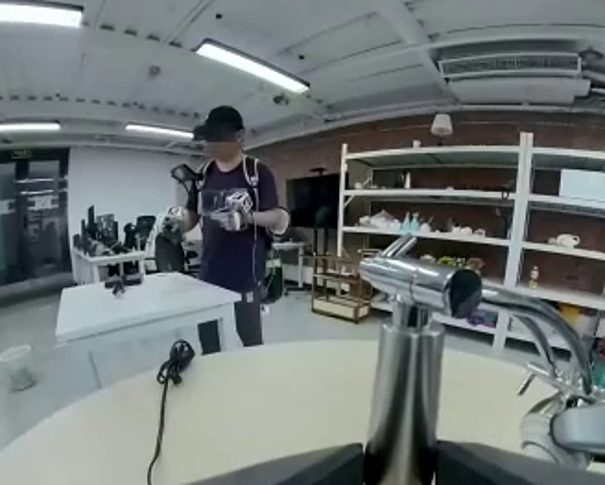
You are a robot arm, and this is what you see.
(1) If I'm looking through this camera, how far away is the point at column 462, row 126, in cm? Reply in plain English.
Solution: Looks like 298 centimetres.
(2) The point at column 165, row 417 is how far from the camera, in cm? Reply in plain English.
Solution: Looks like 37 centimetres.
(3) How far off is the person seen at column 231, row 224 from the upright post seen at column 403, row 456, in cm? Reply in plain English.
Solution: roughly 136 centimetres
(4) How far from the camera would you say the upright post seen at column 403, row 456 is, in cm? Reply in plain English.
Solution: The upright post seen at column 403, row 456 sits about 6 centimetres away.
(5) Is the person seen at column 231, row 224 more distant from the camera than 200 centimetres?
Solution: no
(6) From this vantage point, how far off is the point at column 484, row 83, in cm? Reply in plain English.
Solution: It's about 230 centimetres away.
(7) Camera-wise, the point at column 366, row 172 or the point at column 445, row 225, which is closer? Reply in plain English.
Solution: The point at column 445, row 225, by the look of it.
